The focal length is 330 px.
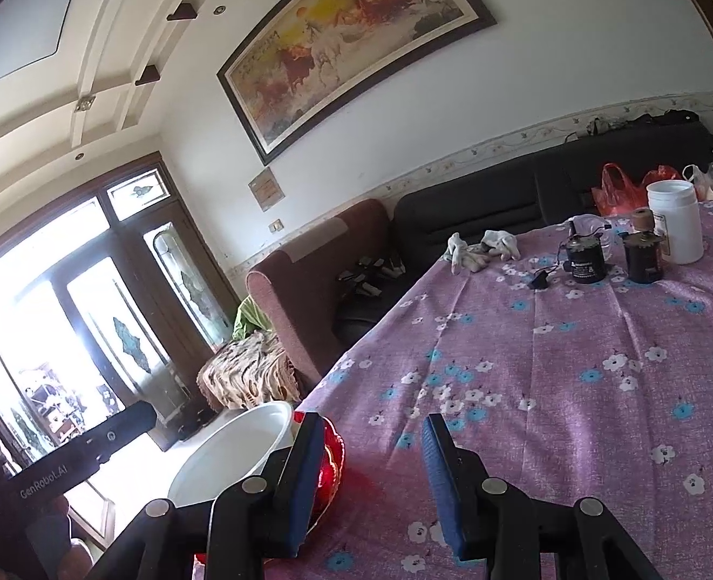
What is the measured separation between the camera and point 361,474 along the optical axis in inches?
11.44

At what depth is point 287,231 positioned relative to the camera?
268.3 cm

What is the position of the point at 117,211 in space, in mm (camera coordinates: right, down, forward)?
(-2377, -870, 2634)

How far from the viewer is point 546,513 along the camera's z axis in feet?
0.19

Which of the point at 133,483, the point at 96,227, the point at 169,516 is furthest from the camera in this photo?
the point at 96,227

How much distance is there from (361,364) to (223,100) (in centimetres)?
276.2

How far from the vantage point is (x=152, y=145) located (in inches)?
115.10

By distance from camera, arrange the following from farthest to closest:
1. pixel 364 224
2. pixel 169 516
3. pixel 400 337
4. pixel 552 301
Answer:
pixel 364 224, pixel 400 337, pixel 552 301, pixel 169 516

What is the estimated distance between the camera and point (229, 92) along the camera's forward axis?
223.0 cm

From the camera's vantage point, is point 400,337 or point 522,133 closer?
point 400,337

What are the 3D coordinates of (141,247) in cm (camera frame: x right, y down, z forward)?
(-210.1, -48.5, 275.2)

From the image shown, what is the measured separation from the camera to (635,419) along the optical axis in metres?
0.18

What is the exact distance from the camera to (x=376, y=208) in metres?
2.01

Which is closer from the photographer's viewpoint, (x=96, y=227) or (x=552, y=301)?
(x=552, y=301)

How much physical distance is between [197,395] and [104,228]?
189.1 cm

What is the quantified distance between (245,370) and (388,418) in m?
1.84

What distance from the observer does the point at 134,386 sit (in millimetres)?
2425

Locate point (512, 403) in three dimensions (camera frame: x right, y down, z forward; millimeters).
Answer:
(152, 107, 283)

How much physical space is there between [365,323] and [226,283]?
7.821 feet

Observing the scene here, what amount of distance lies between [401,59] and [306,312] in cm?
148.4

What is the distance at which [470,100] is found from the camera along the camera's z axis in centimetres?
147.8

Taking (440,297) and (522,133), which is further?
(522,133)

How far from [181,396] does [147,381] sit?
1.197 ft
